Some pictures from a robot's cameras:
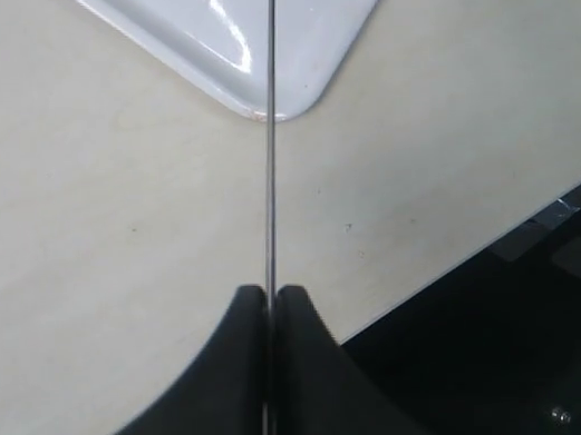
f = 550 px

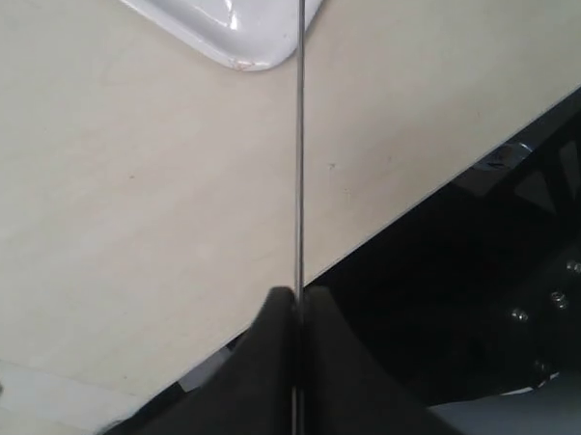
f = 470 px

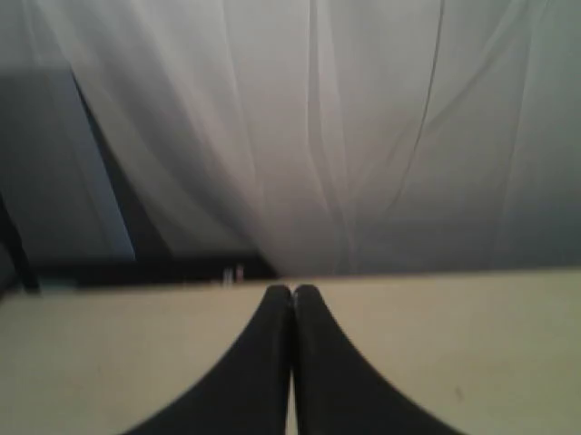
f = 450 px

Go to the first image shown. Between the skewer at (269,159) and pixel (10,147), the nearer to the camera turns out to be pixel (10,147).
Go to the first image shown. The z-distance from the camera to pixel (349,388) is 80mm.
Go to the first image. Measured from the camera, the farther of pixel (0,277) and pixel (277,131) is pixel (277,131).
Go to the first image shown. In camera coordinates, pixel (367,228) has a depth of 272mm.
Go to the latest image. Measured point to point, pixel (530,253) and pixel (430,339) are 327mm apart.
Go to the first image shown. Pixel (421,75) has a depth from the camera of 278mm.
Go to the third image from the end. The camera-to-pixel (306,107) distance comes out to 254mm.
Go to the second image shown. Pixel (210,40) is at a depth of 220mm.
